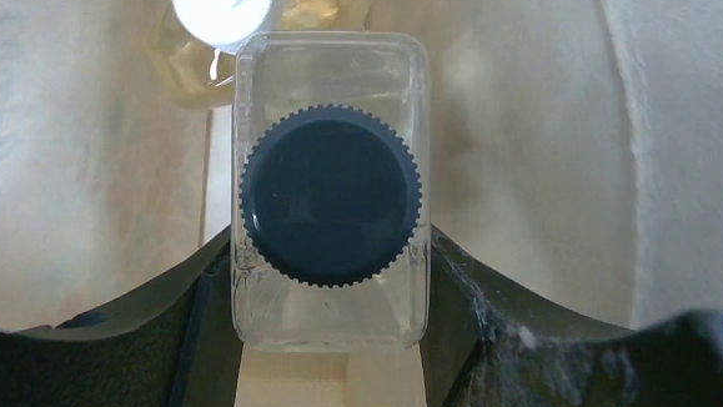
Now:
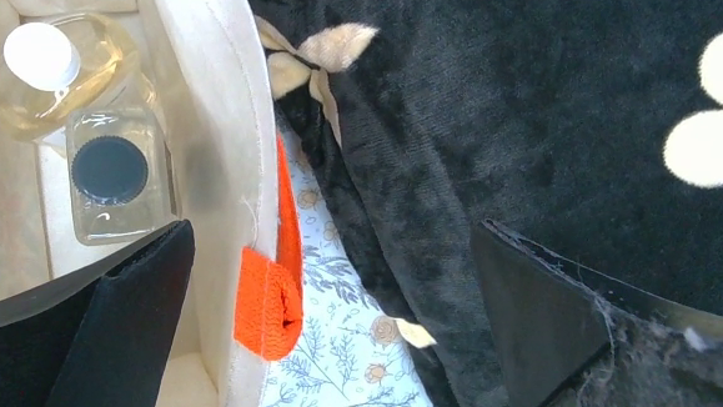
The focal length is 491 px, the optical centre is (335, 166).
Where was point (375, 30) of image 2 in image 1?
out of view
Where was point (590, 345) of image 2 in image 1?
on the gripper
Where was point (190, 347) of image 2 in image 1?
[334, 370]
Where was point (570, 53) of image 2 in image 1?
out of view
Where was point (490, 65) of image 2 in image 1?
out of view
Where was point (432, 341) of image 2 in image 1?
out of view
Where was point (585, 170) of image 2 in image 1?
out of view
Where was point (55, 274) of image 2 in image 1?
[206, 240]
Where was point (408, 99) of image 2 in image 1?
out of view
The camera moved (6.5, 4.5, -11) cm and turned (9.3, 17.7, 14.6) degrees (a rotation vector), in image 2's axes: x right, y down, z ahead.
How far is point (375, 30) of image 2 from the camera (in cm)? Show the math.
Match in image 1: out of view, so can't triangulate
Depth by eye: about 28.8 cm
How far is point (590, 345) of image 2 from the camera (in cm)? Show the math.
Match in image 1: it moves with the camera, so can't triangulate
Depth by eye: about 8.0 cm
